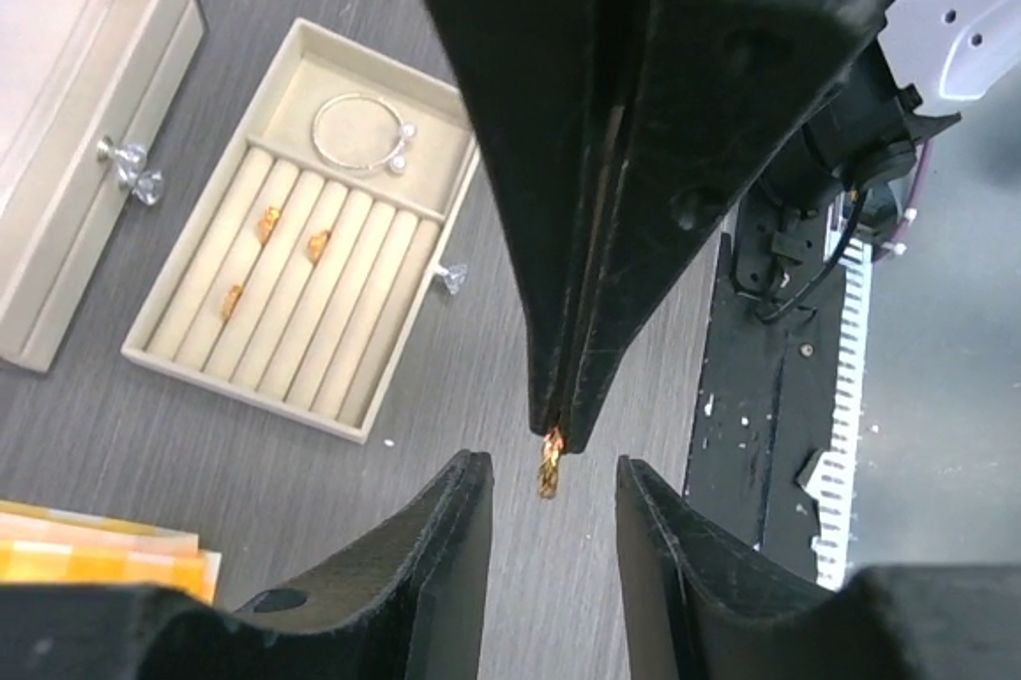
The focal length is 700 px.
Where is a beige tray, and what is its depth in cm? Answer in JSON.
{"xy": [315, 68], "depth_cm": 44.0}
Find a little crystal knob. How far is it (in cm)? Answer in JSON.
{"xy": [143, 182], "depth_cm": 37.9}
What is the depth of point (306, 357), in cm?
39.3
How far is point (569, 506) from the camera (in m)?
0.435
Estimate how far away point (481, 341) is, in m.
0.440
